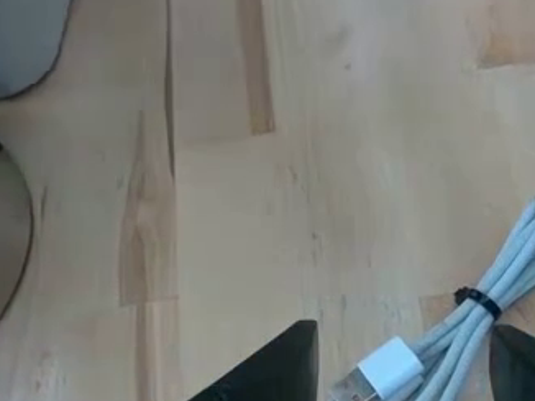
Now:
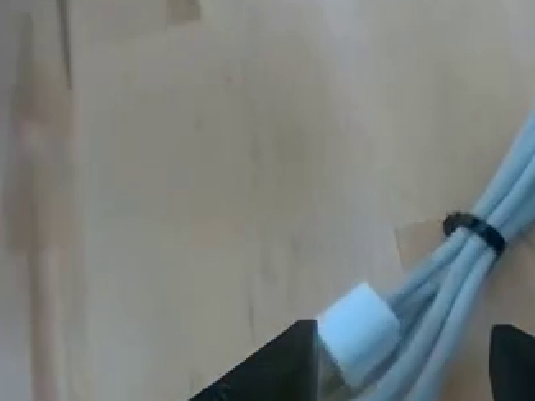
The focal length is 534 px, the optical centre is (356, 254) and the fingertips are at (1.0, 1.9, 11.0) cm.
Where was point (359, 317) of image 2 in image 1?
[392, 361]
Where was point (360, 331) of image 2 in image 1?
[392, 371]
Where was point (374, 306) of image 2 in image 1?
[403, 353]
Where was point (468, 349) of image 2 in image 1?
[472, 389]
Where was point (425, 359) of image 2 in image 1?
[441, 394]
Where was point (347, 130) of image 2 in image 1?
[382, 222]
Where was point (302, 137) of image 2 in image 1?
[349, 225]
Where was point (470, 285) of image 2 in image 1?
[474, 341]
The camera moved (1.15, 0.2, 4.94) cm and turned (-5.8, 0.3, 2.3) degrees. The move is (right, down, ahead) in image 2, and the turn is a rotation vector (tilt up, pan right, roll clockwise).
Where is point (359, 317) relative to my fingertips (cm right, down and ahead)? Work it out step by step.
Same point in image 1: (392, 361)
Lens distortion: small
Without the rotation = (392, 361) rotated by (5.8, -0.3, -2.3) degrees = (392, 304)
Disparity in x = 392 - 359 = 33 px
Pixels from centre = 392 - 356 = 36 px
Depth = (focal length * move right - pixels from centre * move ahead) / disparity = (534 * 1.15 - 36 * 4.94) / 33 = (614.1 - 177.84) / 33 = 436.26 / 33 = 13.2 cm
Right of the camera = (x - centre x) * depth / focal length = (359 - 356) * 13.2 / 534 = 0.1 cm
Down from the camera = (y - centre y) * depth / focal length = (317 - 254) * 13.2 / 534 = 1.6 cm
From the fingertips = (right, down, depth) - fingertips = (0.1, 1.6, 13.2) - (1.0, 1.9, 11.0) = (-0.9, -0.3, 2.2) cm
If I closed now, would that point be between the fingertips? no
